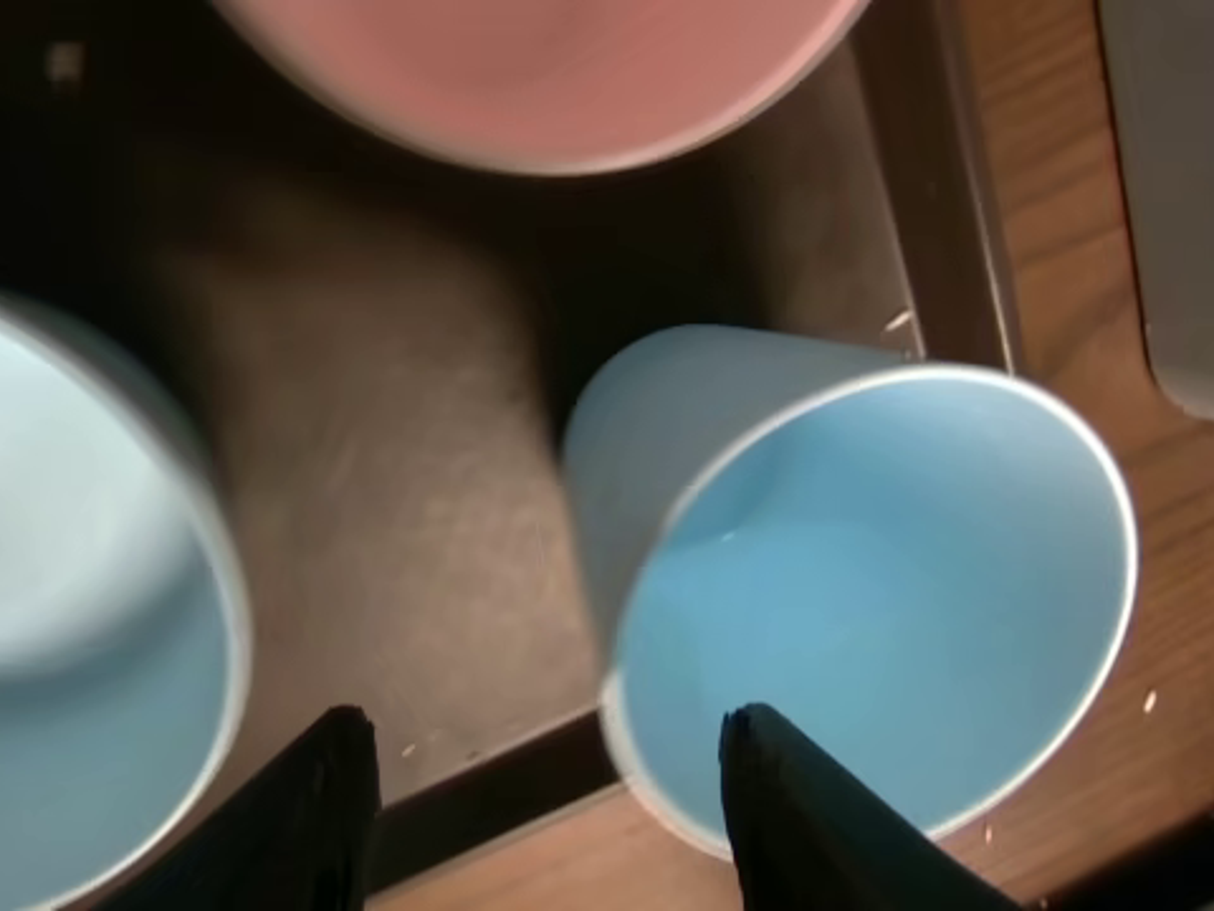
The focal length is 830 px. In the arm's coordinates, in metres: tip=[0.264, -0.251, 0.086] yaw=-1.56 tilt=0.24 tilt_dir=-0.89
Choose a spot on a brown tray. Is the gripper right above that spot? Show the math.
Brown tray: at (375, 302)
Where the gripper would land: (463, 487)
Error right in the image: about -0.017 m
Error up in the image: about 0.040 m
Image right, in the arm's axes = (cos(yaw), sin(yaw)) = (cos(-1.56), sin(-1.56)) = (0.011, -1.000)
Image up, in the arm's axes = (-sin(yaw), cos(yaw)) = (1.000, 0.011)
Move = error right * image right + error up * image up = -0.017 * (0.011, -1.000) + 0.040 * (1.000, 0.011) = (0.040, 0.017) m
New position = tip + move = (0.264, -0.251) + (0.040, 0.017) = (0.304, -0.234) m
Distance to move = sqrt(0.040^2 + 0.017^2) = 0.043 m
Lined up (within 0.02 m)? 0.043 >= 0.02, so no
